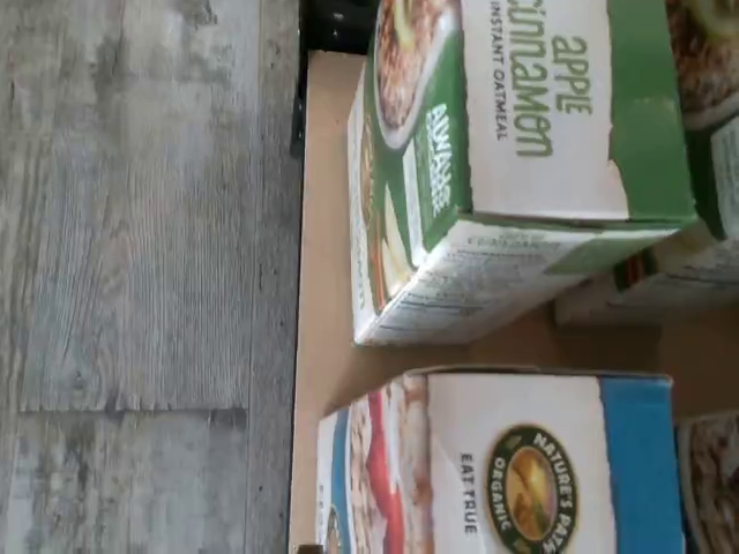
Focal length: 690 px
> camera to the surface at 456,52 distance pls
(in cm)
roughly 18.1 cm
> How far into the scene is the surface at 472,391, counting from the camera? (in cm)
roughly 15.9 cm
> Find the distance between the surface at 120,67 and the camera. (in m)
roughly 0.477 m
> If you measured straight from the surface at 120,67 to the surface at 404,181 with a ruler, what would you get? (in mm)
roughly 335 mm
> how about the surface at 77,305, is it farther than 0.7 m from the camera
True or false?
false
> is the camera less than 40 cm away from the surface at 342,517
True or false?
true
